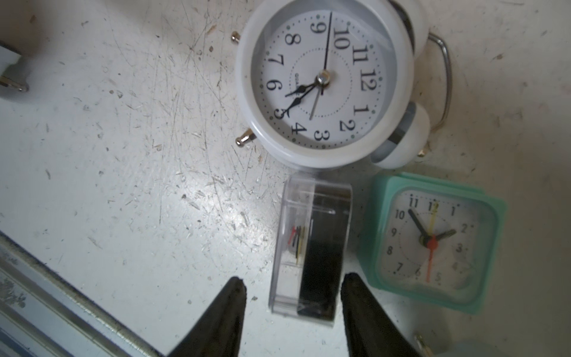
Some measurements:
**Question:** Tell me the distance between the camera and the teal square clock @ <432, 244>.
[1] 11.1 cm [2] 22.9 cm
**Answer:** [1] 11.1 cm

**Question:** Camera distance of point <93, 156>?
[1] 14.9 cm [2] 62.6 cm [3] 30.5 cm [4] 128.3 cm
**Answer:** [1] 14.9 cm

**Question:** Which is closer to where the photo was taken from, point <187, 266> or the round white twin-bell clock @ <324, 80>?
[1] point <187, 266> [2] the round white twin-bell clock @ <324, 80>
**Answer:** [2] the round white twin-bell clock @ <324, 80>

